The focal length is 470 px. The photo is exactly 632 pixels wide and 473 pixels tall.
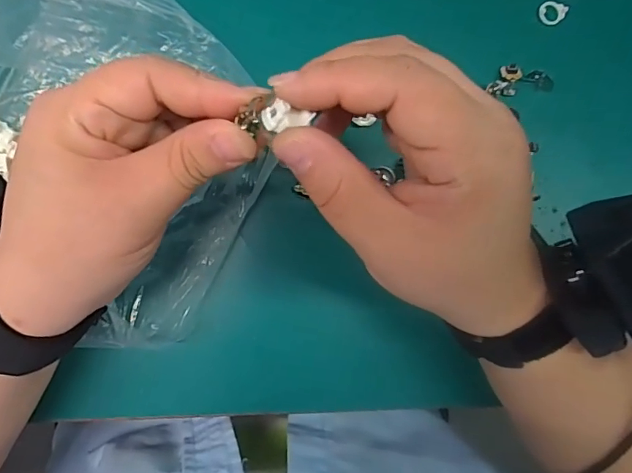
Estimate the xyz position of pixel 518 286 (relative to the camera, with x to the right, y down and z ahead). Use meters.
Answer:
(0.077, 0.019, 0.184)

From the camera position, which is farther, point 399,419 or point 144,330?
point 399,419

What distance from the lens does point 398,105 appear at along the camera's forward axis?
14.2 cm

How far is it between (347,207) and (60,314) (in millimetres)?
115

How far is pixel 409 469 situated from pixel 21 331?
0.218 meters

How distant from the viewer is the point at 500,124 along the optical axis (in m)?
0.147

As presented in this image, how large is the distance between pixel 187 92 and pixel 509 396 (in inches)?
8.40

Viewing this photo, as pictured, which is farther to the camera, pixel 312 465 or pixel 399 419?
pixel 399 419

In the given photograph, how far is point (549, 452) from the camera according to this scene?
25.1 cm

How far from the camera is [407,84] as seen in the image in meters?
0.140

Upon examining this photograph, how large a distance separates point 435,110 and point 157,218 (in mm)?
100

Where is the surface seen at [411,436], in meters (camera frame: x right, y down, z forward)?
(0.062, 0.131, 0.316)

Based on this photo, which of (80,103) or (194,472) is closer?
(80,103)

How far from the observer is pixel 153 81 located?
15.9cm

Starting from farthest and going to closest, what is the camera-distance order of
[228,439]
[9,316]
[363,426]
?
[363,426]
[228,439]
[9,316]

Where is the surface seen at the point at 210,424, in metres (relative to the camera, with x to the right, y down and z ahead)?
(-0.063, 0.113, 0.285)

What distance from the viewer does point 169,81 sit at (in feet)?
0.523

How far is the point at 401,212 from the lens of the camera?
0.534 feet

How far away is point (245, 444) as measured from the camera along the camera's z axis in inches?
11.46

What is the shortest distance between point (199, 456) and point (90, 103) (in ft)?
0.627

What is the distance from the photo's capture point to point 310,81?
0.146 meters

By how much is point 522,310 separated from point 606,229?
1.66 inches

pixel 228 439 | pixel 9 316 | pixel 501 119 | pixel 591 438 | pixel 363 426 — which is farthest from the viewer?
pixel 363 426
